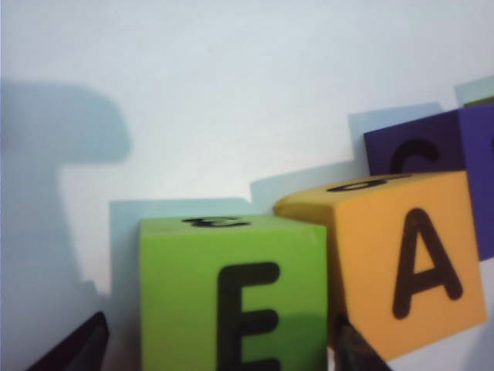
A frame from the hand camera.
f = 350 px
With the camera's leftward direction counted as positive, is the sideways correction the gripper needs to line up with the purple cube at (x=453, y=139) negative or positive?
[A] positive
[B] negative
B
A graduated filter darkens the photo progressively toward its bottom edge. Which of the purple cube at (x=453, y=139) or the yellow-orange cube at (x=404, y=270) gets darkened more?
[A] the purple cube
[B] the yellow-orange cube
B
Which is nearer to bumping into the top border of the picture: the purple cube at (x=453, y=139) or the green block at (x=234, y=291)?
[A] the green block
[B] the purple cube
B
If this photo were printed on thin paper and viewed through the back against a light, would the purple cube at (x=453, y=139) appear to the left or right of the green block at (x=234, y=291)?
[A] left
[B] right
A
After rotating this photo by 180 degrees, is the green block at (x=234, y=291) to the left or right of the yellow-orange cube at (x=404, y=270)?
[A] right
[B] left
A
